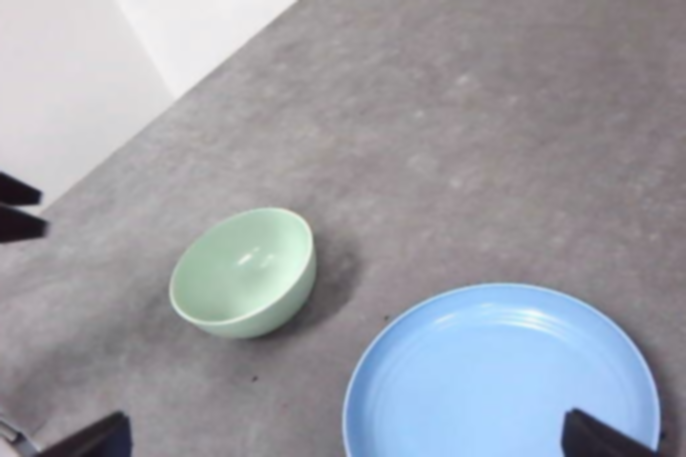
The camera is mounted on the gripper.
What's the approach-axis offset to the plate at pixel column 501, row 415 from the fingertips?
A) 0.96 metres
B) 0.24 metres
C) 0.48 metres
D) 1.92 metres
B) 0.24 metres
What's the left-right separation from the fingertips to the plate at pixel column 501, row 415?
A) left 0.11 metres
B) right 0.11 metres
B) right 0.11 metres
